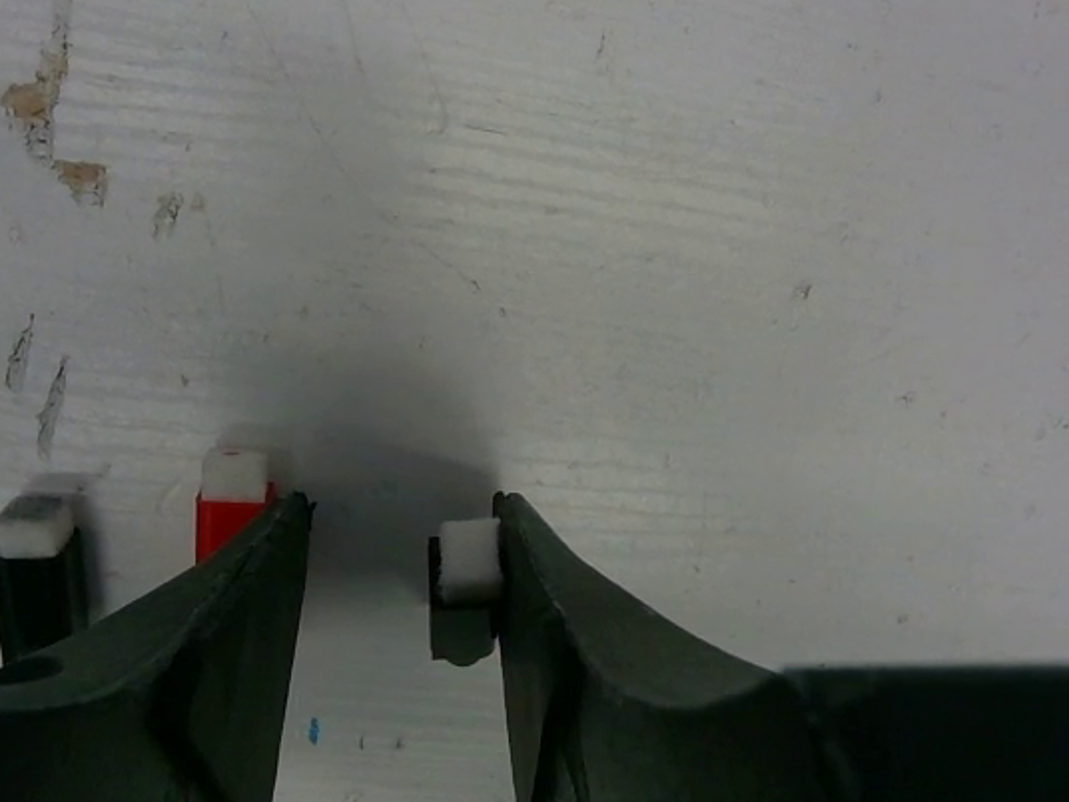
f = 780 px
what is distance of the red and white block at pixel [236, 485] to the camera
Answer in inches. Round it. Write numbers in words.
five inches
